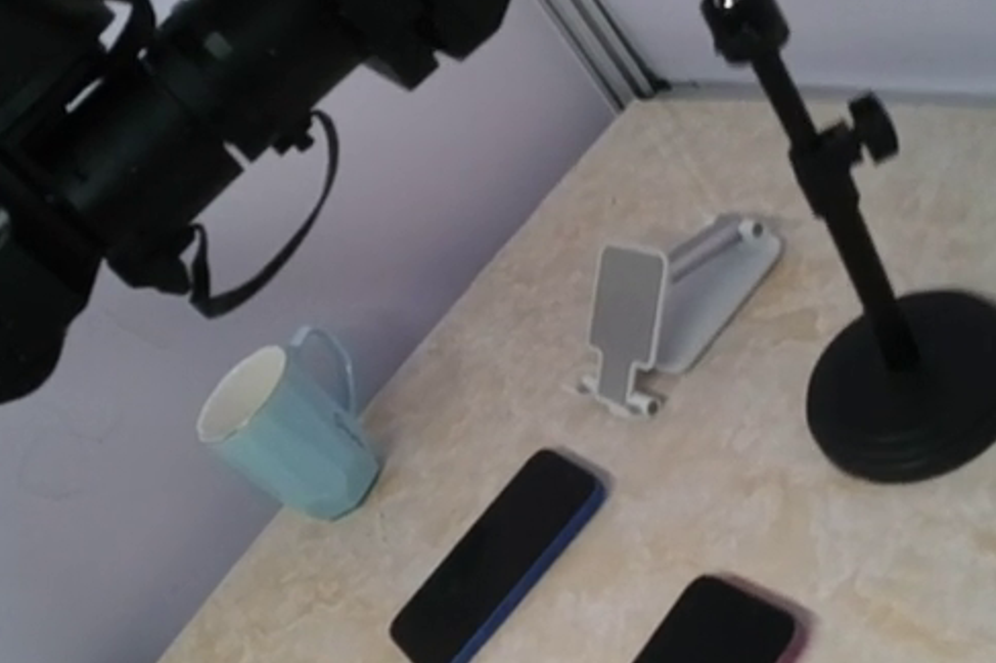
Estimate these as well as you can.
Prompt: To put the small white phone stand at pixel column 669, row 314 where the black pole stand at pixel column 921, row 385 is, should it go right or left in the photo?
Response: Right.

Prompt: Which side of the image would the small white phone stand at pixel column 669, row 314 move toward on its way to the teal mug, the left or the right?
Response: Left.

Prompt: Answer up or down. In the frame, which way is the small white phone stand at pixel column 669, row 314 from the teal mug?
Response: Up.

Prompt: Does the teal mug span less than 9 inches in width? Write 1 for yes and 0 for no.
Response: 1

